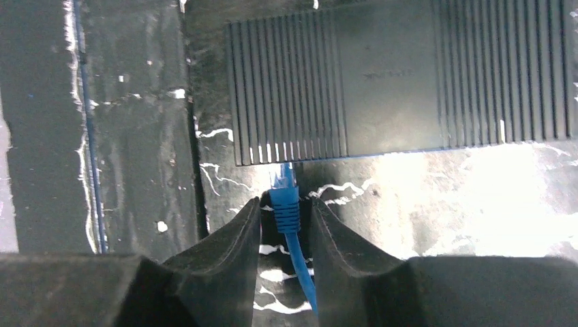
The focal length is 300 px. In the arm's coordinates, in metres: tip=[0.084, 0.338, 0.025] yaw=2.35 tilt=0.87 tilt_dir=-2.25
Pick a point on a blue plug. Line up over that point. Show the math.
Blue plug: at (285, 194)
Where the gripper would land: (273, 201)
Gap right in the picture ≈ 0.007 m
Gap up in the picture ≈ 0.004 m
Picture right, in the arm's axes = (cos(yaw), sin(yaw)) = (cos(2.35), sin(2.35)) = (-0.703, 0.711)
Picture up, in the arm's axes = (-sin(yaw), cos(yaw)) = (-0.711, -0.703)
Move = gap right × picture right + gap up × picture up = 0.007 × (-0.703, 0.711) + 0.004 × (-0.711, -0.703) = (-0.008, 0.002) m
Goal = tip + move = (0.084, 0.338) + (-0.008, 0.002) = (0.076, 0.340) m
Length of the move = √((-0.008)² + 0.002²) = 0.008 m
Lined up before the move (within 0.02 m)? 0.008 < 0.02, so yes
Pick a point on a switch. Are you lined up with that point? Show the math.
Switch: at (403, 82)
Where the gripper would land: (273, 201)
Gap right in the picture ≈ 0.059 m
Gap up in the picture ≈ 0.053 m
Picture right, in the arm's axes = (cos(yaw), sin(yaw)) = (cos(2.35), sin(2.35)) = (-0.703, 0.711)
Picture up, in the arm's axes = (-sin(yaw), cos(yaw)) = (-0.711, -0.703)
Move = gap right × picture right + gap up × picture up = 0.059 × (-0.703, 0.711) + 0.053 × (-0.711, -0.703) = (-0.079, 0.005) m
Goal = tip + move = (0.084, 0.338) + (-0.079, 0.005) = (0.005, 0.343) m
Length of the move = √((-0.079)² + 0.005²) = 0.079 m
Lined up (within 0.02 m)? 0.079 ≥ 0.02, so no
